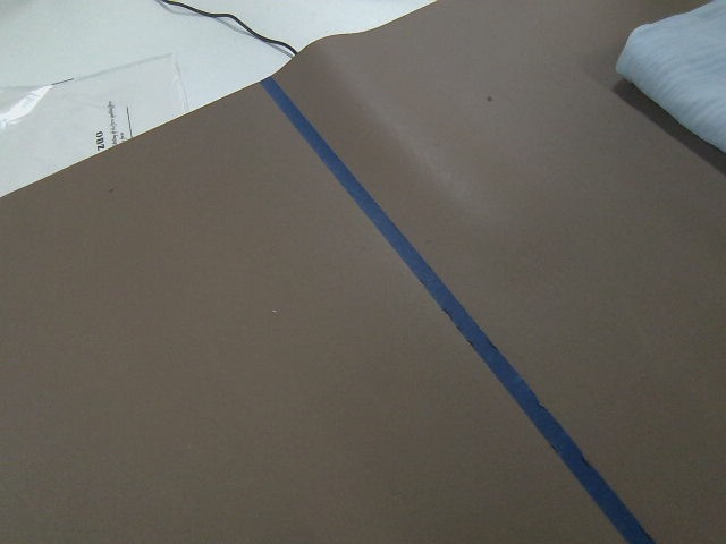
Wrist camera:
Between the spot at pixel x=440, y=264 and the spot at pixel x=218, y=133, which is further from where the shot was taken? I'd go with the spot at pixel x=218, y=133.
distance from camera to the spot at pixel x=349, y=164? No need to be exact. 35 centimeters from the camera.
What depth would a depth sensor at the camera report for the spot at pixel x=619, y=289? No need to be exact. It's roughly 29 centimeters from the lens.
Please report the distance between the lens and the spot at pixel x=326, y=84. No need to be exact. 39 centimeters or so.
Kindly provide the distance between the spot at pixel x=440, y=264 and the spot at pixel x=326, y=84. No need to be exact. approx 17 centimeters
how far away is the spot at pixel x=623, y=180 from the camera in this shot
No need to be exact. 33 centimeters or so.
